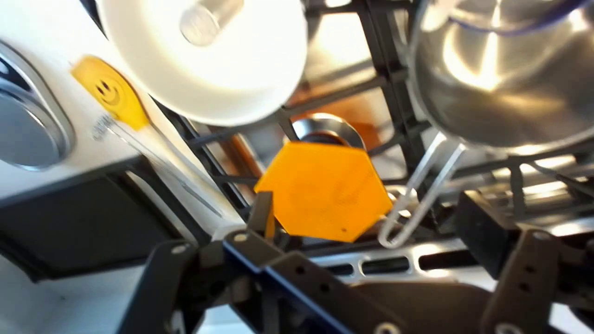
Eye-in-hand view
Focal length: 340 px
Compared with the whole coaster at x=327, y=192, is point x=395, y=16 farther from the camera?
No
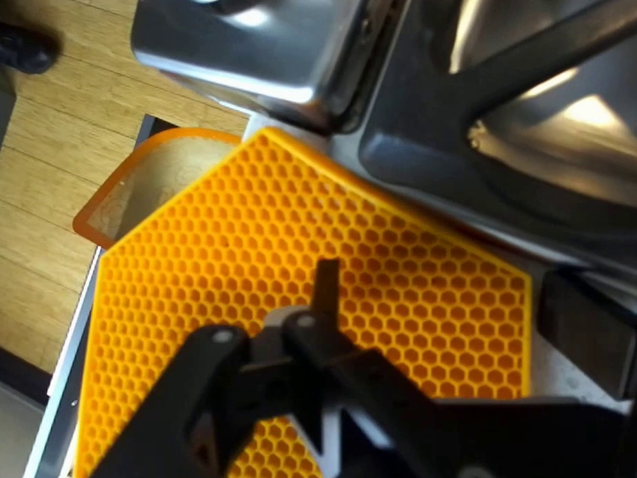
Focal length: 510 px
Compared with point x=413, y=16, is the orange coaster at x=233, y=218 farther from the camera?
Yes
